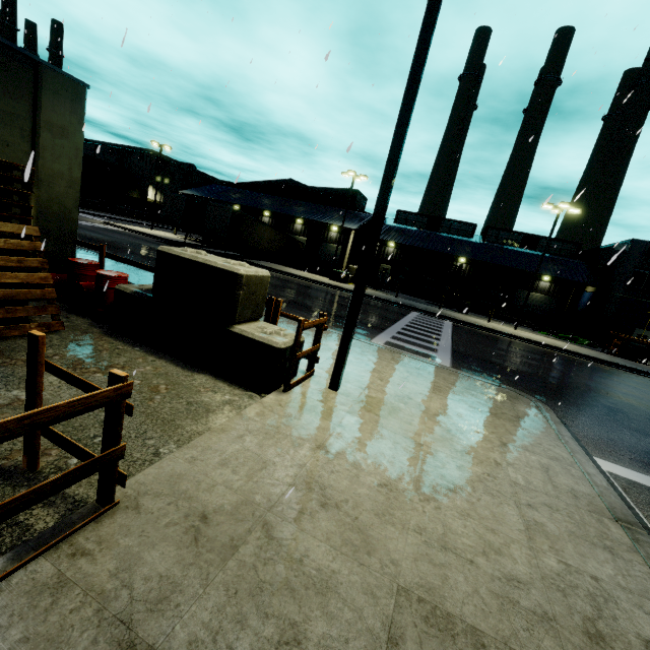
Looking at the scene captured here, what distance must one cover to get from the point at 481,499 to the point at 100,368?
5.81 meters

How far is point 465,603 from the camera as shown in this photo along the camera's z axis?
2.62m

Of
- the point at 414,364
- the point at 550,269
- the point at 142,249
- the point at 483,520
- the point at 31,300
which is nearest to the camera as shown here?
the point at 483,520

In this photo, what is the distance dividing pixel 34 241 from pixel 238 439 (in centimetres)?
551

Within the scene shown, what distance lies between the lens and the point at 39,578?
2104mm

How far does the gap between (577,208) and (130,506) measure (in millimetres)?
30947

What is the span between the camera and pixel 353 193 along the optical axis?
39719 mm

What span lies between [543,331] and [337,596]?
35951mm

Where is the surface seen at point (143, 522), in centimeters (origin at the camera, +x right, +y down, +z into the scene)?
(-148, 161, 265)

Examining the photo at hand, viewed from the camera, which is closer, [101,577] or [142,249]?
[101,577]

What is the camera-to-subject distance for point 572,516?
4082 millimetres

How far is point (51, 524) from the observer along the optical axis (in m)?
2.60

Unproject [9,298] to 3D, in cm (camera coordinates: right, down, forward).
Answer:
(-526, -45, 542)

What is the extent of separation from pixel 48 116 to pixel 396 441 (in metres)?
10.1

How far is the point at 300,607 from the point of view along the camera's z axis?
230cm

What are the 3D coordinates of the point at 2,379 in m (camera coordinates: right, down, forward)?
(-4.26, 0.72, 4.29)

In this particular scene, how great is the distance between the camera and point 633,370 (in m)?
20.4

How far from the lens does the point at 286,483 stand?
3455 millimetres

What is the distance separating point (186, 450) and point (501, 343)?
19.4 metres

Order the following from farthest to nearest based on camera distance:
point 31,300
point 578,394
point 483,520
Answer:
point 578,394, point 31,300, point 483,520

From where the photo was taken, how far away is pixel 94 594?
2090mm

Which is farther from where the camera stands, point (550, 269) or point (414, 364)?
point (550, 269)

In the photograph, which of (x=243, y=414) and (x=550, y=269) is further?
(x=550, y=269)
